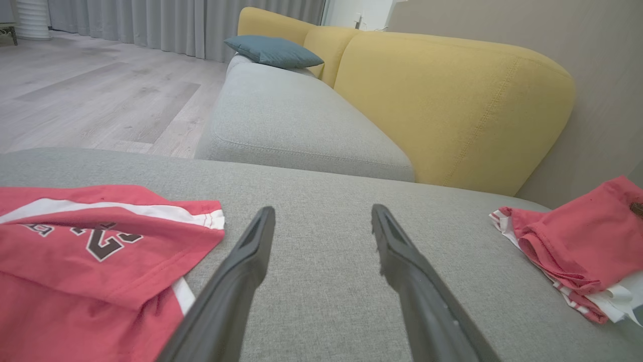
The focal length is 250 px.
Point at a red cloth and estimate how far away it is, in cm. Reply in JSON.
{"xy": [579, 239], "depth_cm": 29.9}
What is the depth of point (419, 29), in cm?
129.8
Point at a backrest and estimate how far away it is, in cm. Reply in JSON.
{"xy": [467, 99], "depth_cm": 59.3}
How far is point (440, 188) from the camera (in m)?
0.48
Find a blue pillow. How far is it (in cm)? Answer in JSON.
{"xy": [275, 52], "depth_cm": 145.1}
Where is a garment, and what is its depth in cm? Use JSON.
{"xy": [103, 244], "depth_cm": 15.5}
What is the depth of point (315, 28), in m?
2.19
